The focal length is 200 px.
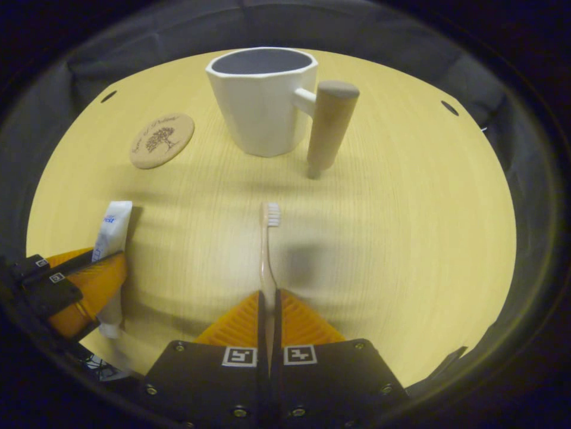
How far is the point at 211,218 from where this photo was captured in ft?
0.546

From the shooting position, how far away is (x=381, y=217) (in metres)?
0.176

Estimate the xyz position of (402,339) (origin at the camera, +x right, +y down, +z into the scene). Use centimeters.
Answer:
(13.4, 14.5, 13.9)

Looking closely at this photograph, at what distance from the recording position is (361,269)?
0.160 meters

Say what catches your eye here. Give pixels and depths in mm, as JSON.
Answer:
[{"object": "toothbrush", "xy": [268, 278], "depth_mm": 152}]

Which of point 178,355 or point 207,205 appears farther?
point 207,205

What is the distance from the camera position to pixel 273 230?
16.6 centimetres

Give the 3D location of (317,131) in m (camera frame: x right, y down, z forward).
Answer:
(0.022, -0.059, 0.114)

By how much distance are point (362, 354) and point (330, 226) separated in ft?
0.407

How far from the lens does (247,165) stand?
185 millimetres

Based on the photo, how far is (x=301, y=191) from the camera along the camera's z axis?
18.0 centimetres

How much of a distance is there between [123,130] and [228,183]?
9.00 inches

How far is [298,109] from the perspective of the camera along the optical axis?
0.131m

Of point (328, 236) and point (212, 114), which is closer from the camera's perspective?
point (328, 236)

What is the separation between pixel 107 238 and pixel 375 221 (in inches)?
10.36

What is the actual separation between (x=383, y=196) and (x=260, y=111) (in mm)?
144

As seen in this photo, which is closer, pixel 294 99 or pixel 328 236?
pixel 294 99

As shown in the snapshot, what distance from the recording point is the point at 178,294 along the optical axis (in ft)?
0.473
